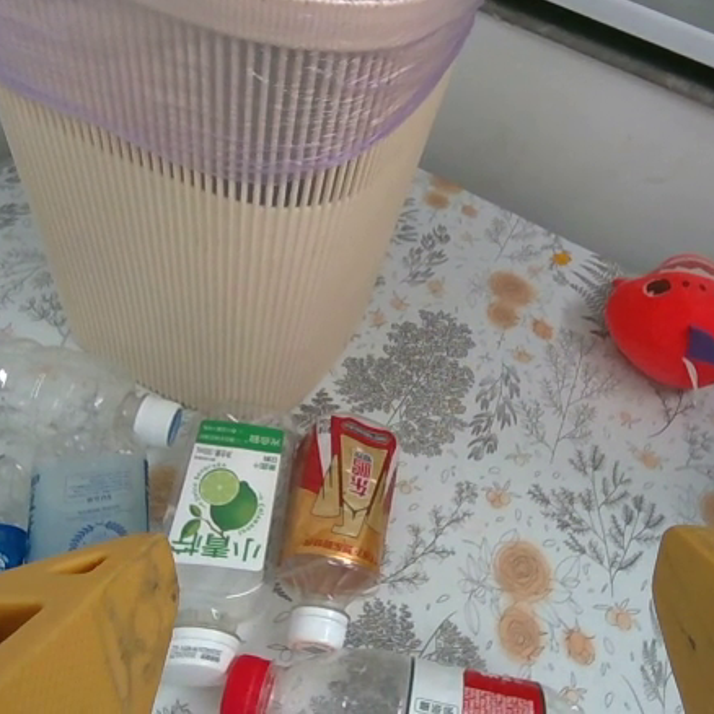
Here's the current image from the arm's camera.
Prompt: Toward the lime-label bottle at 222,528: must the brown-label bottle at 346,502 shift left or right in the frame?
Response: left

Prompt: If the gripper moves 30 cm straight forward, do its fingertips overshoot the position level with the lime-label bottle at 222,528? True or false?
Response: true

